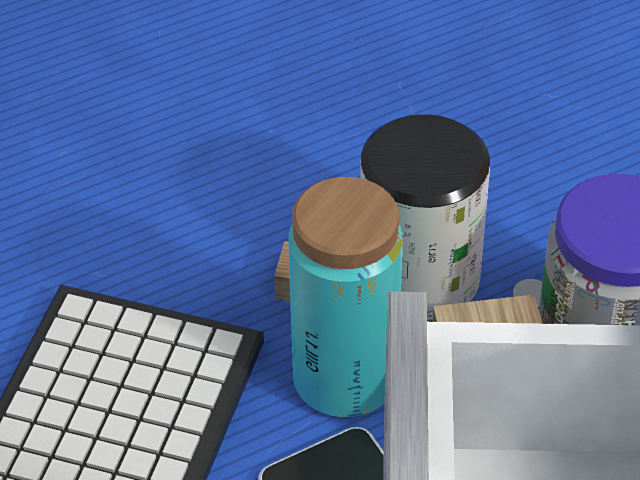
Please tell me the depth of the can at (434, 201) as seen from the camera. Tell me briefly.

Roughly 98.5 cm from the viewpoint.

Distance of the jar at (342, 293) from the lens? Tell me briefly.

Close to 93.0 cm.

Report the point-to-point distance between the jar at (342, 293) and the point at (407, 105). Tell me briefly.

About 29.2 cm.

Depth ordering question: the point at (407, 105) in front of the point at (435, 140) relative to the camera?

No

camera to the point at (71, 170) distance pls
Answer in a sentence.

Its depth is about 115.5 cm.

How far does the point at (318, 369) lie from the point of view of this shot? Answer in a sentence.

I'd say 98.6 cm.

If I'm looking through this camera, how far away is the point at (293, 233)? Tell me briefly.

Depth: 93.3 cm.

